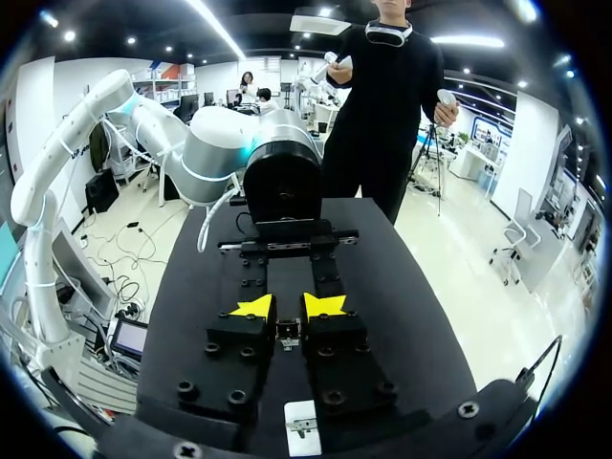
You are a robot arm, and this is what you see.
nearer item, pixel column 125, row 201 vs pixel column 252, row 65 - Pixel column 125, row 201
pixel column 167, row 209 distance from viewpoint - 196 centimetres
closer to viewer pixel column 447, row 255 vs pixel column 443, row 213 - Pixel column 447, row 255
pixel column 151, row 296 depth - 111 centimetres
